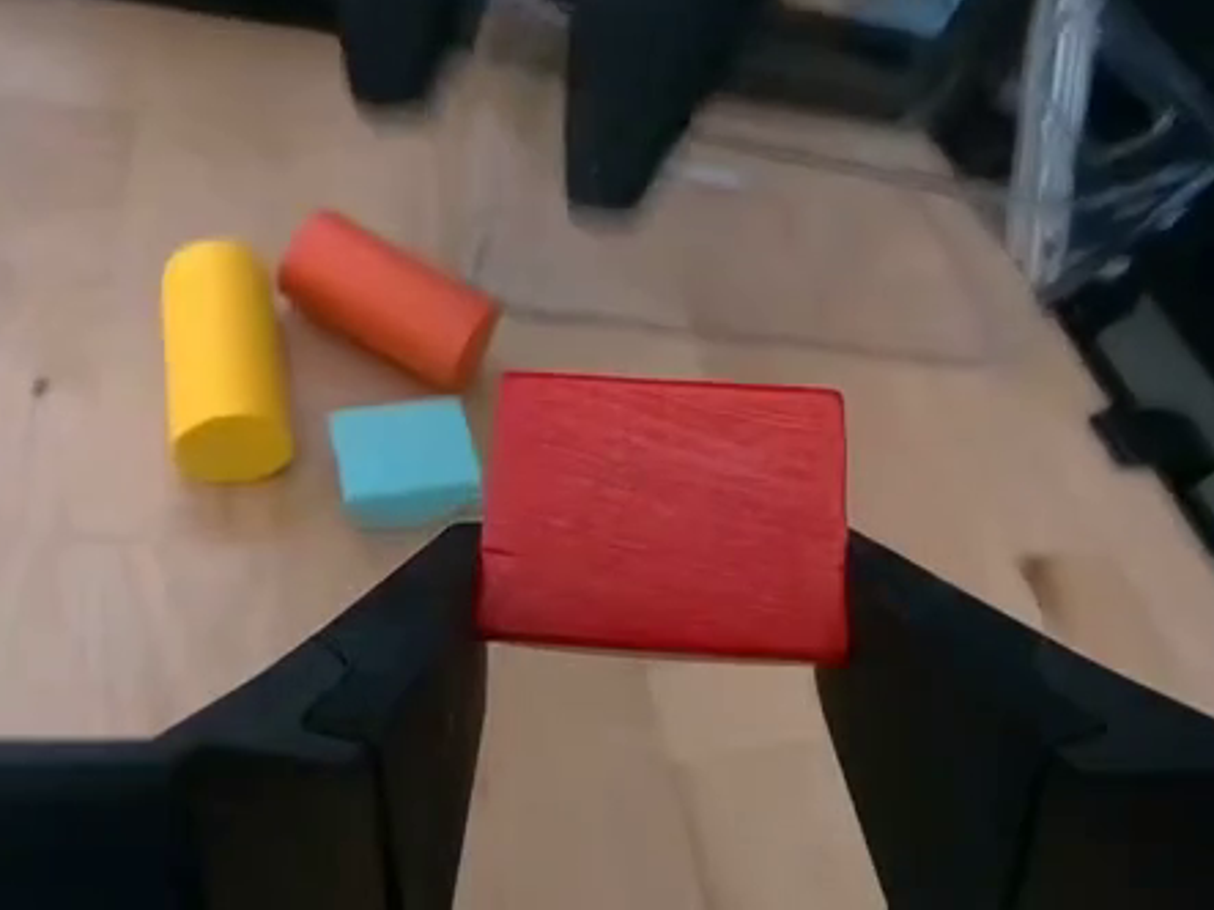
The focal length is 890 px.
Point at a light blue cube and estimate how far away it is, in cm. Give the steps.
Pixel: (404, 442)
Edge pixels: (398, 402), (413, 525)
Apparent span = sqrt((413 - 398)**2 + (525 - 402)**2) = 124 px
True span ~ 3.3 cm
Distance = focal length * true span / apparent span = 890 * 3.3 / 124 = 23.7 cm
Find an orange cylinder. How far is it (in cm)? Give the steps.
Pixel: (368, 291)
Edge pixels: (291, 247), (481, 352)
Apparent span = sqrt((481 - 291)**2 + (352 - 247)**2) = 217 px
True span ~ 6.2 cm
Distance = focal length * true span / apparent span = 890 * 6.2 / 217 = 25.4 cm
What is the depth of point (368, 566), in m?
0.23
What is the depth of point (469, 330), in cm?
25.2
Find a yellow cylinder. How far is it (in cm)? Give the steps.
Pixel: (220, 324)
Edge pixels: (206, 243), (236, 482)
Apparent span = sqrt((236 - 206)**2 + (482 - 243)**2) = 241 px
True span ~ 6.6 cm
Distance = focal length * true span / apparent span = 890 * 6.6 / 241 = 24.4 cm
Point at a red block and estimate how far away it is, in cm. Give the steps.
Pixel: (664, 483)
Edge pixels: (487, 504), (845, 527)
Apparent span = sqrt((845 - 487)**2 + (527 - 504)**2) = 359 px
True span ~ 3.7 cm
Distance = focal length * true span / apparent span = 890 * 3.7 / 359 = 9.2 cm
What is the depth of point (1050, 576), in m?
0.29
